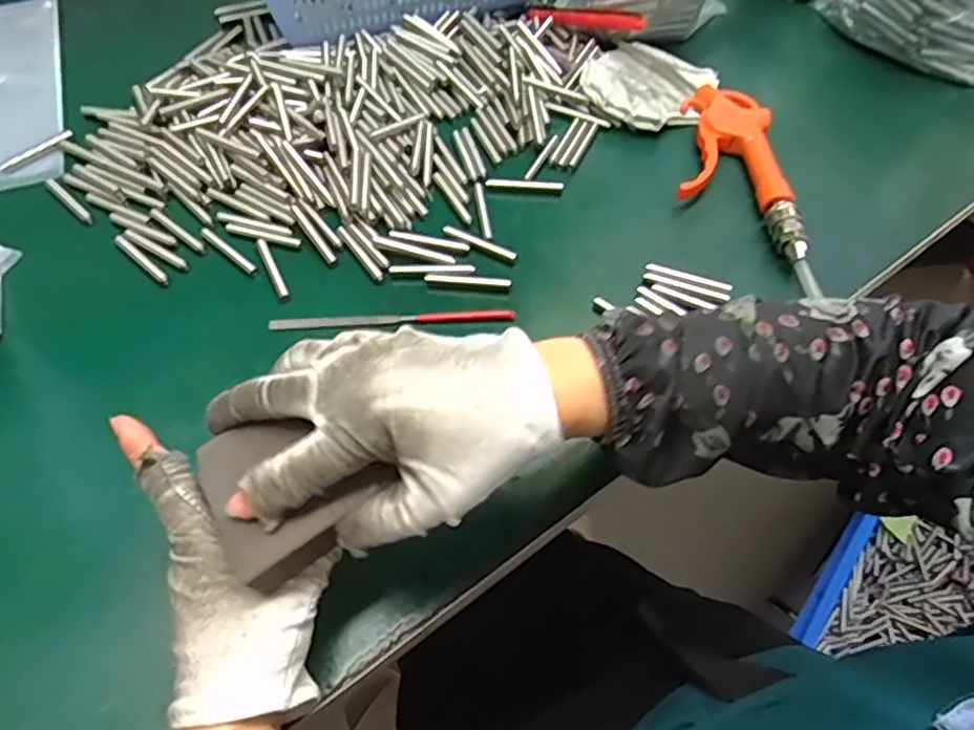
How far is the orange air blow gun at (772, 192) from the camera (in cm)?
50.3
